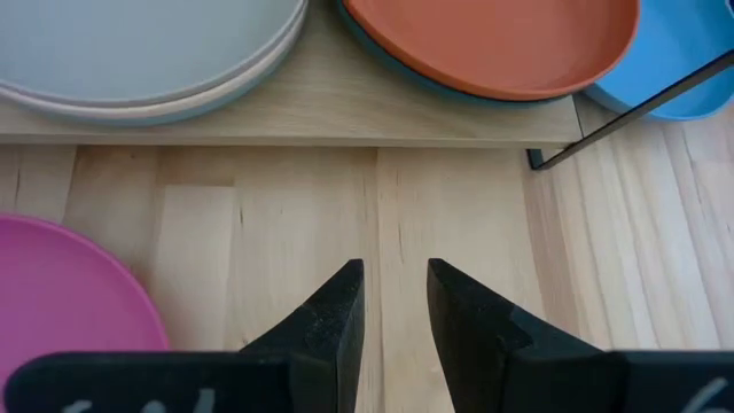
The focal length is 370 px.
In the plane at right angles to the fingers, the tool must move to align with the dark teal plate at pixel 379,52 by 0.3 cm to the left and 6.4 cm up.
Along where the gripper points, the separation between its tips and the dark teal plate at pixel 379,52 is 11.6 cm.
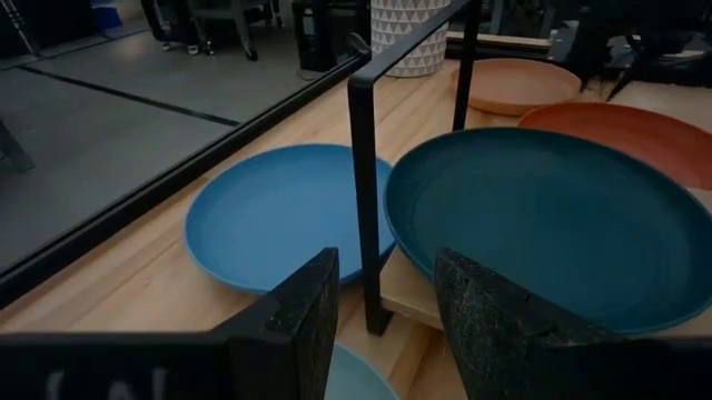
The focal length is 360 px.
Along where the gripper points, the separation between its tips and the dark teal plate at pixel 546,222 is 14.0 cm.
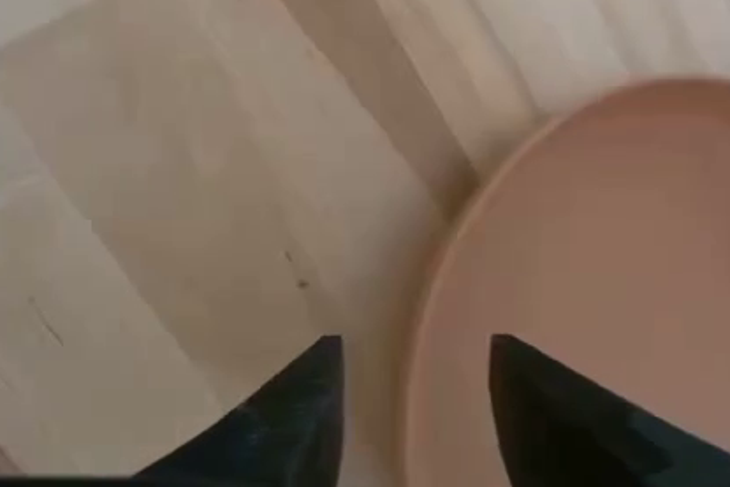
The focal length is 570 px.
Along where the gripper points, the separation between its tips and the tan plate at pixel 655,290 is 7.7 cm.
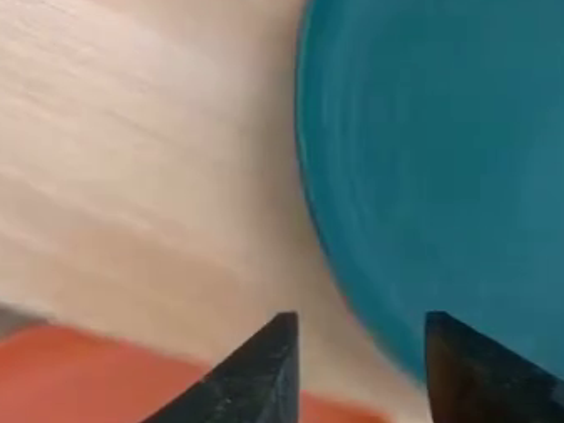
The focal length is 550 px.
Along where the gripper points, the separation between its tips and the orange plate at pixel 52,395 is 5.0 cm.
